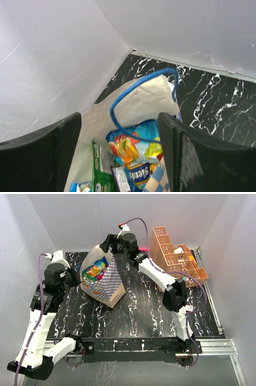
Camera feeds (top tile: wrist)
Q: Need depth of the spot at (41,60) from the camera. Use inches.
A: approximately 19.6 in
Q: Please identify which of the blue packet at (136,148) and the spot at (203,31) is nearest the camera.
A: the blue packet at (136,148)
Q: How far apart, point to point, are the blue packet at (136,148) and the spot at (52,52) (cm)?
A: approximately 41.7 cm
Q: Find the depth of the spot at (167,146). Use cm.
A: approximately 11.5 cm
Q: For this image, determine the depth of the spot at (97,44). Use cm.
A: approximately 60.4 cm
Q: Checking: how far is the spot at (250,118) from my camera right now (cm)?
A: approximately 34.6 cm
